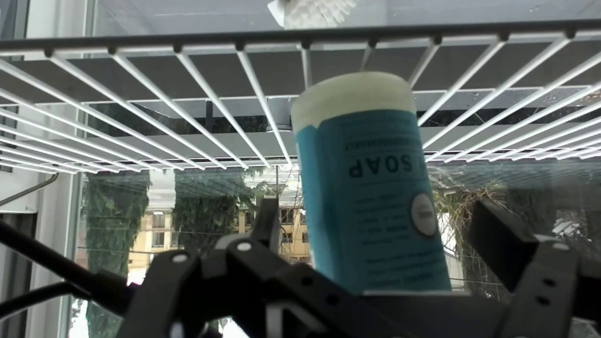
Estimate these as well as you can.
Depth-wise, of the bottle near 376,191 and point 18,146, the nearer is the bottle near 376,191.
The estimated depth of point 383,100 from the camera is 0.158 m.
Between point 123,72 and point 314,47, the object deeper in the scene is point 123,72.
The camera is separated from point 506,47 by 0.150 m.
Relative to the camera, point 345,204 sits at a depth of 0.151 m.
The distance from the camera to point 400,185 comes out to 0.149 m.
